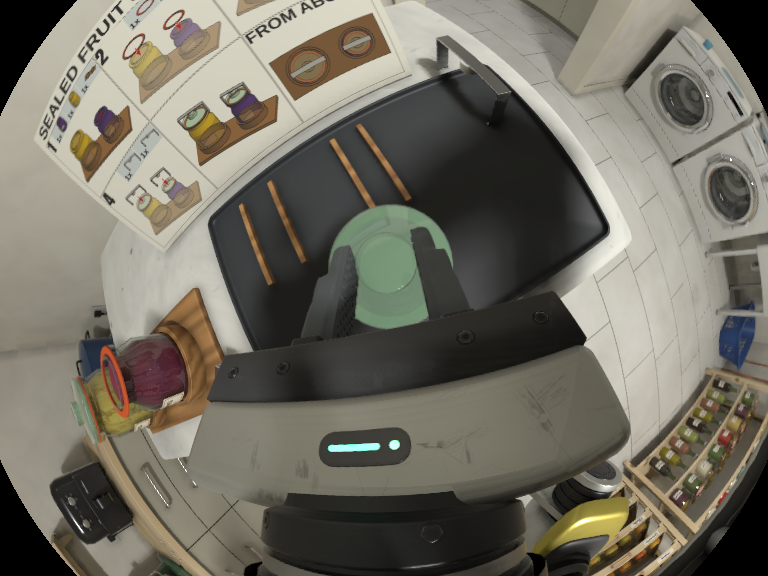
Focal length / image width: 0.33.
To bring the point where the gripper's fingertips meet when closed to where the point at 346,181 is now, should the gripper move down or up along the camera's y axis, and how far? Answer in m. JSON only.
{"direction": "up", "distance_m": 0.084}

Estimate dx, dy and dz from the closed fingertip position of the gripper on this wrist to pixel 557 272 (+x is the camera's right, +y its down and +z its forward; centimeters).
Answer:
(16.1, 0.8, 4.6)

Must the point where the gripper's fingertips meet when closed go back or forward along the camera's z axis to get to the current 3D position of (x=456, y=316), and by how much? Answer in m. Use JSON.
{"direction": "back", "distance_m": 0.086}

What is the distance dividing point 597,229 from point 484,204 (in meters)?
0.133

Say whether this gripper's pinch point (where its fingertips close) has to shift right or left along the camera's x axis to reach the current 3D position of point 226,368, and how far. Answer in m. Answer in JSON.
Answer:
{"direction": "left", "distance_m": 0.053}

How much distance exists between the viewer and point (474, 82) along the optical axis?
0.215m

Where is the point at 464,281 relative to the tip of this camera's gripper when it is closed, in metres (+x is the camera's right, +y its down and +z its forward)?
(0.072, 0.017, 0.067)

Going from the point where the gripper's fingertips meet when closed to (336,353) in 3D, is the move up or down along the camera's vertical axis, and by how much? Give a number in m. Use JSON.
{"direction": "down", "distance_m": 0.040}

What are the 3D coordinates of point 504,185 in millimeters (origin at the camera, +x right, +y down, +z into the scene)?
(116, -99, 212)

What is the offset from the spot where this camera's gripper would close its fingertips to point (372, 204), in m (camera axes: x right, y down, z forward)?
(-0.010, -0.054, 0.072)

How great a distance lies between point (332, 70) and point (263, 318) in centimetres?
28.1

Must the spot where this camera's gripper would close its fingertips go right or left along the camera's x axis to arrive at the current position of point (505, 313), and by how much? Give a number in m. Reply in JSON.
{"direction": "right", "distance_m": 0.032}

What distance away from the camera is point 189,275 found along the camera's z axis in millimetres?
273

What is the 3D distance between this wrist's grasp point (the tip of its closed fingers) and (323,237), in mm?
108

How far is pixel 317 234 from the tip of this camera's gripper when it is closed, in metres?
0.114

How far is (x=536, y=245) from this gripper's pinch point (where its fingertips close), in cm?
15.5

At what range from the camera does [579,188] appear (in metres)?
0.198

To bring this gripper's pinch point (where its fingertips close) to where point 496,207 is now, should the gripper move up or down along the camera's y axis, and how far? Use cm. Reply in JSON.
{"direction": "up", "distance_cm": 5.3}

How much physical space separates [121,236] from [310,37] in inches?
20.59

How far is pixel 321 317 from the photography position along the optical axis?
0.099 m
